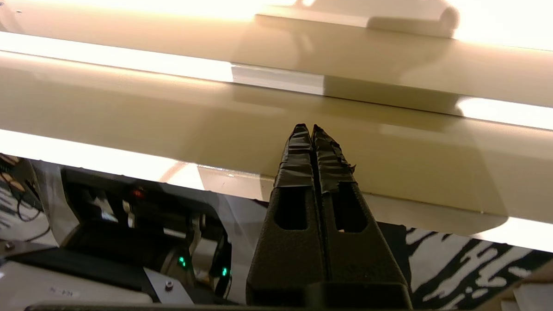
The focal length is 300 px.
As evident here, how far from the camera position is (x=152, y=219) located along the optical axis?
58.0 centimetres

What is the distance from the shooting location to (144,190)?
0.499 meters

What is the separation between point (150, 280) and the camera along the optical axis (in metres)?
0.404

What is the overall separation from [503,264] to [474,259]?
8.2 centimetres

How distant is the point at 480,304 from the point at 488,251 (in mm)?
393

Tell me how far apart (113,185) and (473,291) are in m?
1.143

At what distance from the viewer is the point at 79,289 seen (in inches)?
14.81

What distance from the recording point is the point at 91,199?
0.602 m

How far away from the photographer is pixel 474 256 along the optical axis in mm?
853

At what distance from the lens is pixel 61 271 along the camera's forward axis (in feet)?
1.294

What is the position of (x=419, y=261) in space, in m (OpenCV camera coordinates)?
(0.452, 0.336, 0.935)

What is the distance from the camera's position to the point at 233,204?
47.9cm

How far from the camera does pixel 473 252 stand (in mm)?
835

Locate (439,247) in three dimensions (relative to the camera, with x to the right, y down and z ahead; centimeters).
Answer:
(47.5, 26.8, 85.5)

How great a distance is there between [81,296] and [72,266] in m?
0.050

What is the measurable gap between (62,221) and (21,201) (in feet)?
2.348

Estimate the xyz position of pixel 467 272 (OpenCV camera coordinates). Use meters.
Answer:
(0.599, 0.366, 0.919)

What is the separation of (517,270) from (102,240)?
3.537ft
